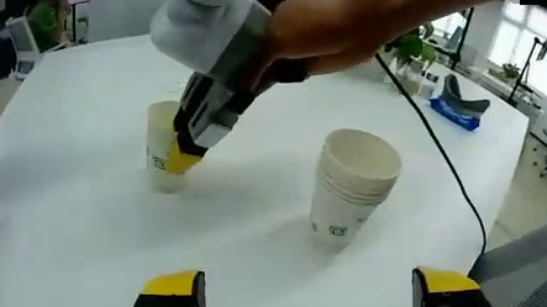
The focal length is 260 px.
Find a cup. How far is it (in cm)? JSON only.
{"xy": [354, 157], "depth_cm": 25.7}
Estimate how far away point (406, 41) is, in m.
0.730
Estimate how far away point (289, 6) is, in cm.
17.3
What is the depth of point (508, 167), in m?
0.564
